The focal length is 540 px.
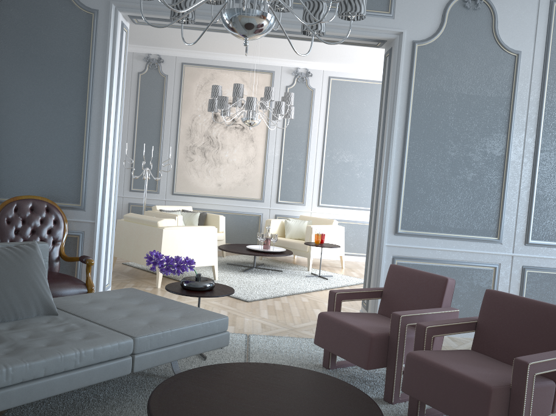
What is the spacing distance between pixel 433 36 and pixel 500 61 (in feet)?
1.77

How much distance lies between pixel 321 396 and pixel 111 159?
8.36 ft

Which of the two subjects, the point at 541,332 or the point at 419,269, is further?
the point at 419,269

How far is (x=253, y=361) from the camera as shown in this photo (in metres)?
3.15

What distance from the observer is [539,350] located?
2.39 metres

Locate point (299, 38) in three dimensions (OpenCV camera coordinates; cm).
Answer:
(17, -131, 415)

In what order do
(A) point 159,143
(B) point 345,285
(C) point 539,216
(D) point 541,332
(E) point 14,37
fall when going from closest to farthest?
1. (D) point 541,332
2. (E) point 14,37
3. (C) point 539,216
4. (B) point 345,285
5. (A) point 159,143

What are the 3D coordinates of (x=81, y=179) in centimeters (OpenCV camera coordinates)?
(-143, -21, 392)

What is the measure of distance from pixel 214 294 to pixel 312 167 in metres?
4.72

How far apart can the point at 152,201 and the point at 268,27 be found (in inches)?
223

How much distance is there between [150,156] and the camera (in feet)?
24.7

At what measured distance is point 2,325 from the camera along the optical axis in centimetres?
229

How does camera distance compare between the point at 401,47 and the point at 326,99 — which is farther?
the point at 326,99

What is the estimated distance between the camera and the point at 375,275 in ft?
13.3

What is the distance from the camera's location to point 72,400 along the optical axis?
244cm

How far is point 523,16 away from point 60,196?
12.0 ft

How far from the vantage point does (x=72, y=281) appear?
3485mm

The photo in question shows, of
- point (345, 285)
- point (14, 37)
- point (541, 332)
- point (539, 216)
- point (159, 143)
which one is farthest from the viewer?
point (159, 143)

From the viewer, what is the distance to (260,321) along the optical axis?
4093mm

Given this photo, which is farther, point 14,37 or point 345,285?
point 345,285

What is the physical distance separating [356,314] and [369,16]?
2.20 metres

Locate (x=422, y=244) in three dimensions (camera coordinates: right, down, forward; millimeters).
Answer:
(1084, 272, 4056)

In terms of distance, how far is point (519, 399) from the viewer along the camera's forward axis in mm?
2088
